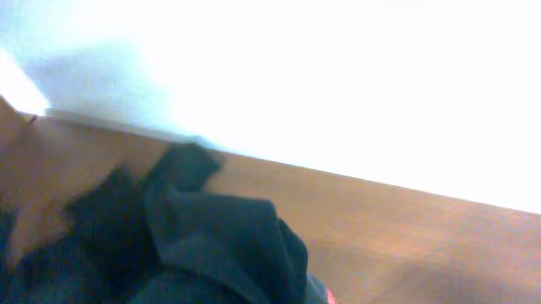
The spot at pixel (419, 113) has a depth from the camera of 38.4 cm.
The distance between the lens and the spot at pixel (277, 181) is 51.3 cm.
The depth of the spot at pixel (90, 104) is 53.6 cm.
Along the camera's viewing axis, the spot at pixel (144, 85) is 46.0 cm out.
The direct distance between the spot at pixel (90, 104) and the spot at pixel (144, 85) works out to 16.2 cm.
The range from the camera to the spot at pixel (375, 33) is 30.7 cm.
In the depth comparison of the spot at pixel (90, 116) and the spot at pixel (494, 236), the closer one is the spot at pixel (494, 236).
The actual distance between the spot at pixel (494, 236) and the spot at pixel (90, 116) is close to 80.5 cm.
